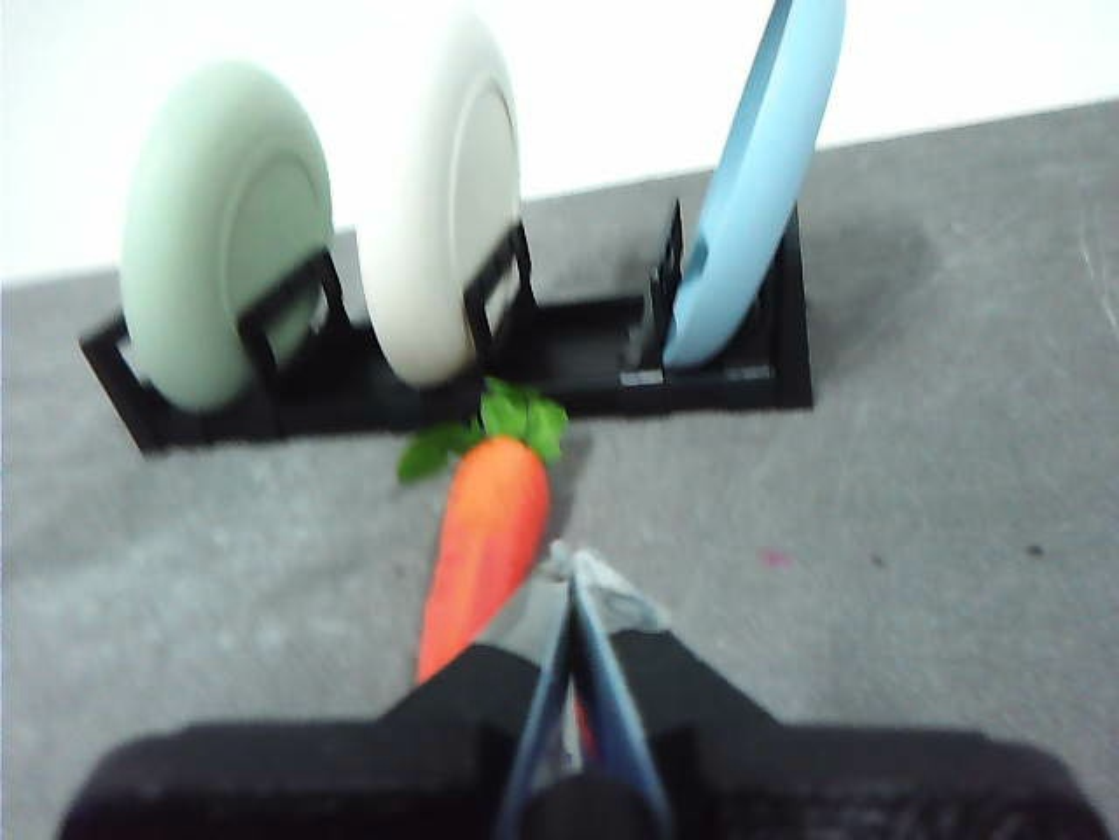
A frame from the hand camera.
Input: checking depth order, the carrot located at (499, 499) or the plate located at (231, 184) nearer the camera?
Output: Between the plate located at (231, 184) and the carrot located at (499, 499), the nearer to the camera turns out to be the carrot.
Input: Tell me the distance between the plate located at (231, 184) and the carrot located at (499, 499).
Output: A straight line from the plate located at (231, 184) to the carrot located at (499, 499) would be 0.225 metres long.
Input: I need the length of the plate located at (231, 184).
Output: The longest side of the plate located at (231, 184) is approximately 0.171 metres.
